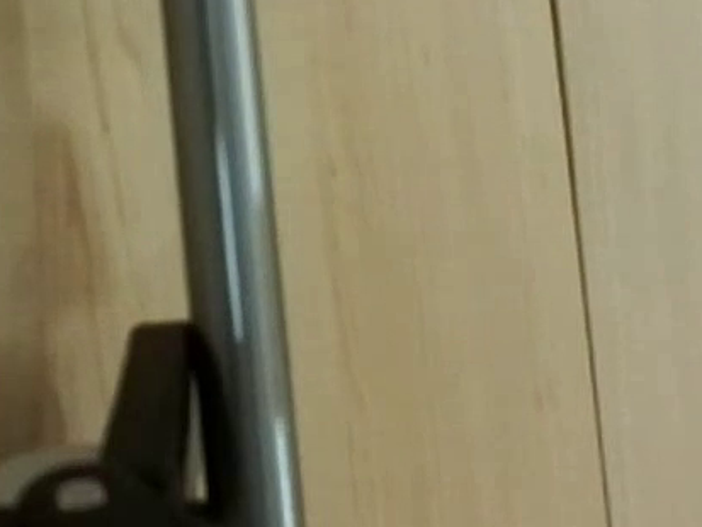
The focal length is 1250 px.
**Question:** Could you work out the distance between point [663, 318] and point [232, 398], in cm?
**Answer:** Roughly 37.2 cm in a straight line.

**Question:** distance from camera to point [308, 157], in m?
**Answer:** Roughly 0.367 m from the viewpoint.

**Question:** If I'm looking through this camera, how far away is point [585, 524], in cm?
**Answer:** 45.0 cm or so.

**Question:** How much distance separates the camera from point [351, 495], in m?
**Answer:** Roughly 0.369 m.

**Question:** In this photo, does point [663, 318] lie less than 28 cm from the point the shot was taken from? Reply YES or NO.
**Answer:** NO

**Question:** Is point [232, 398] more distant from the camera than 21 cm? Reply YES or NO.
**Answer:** NO

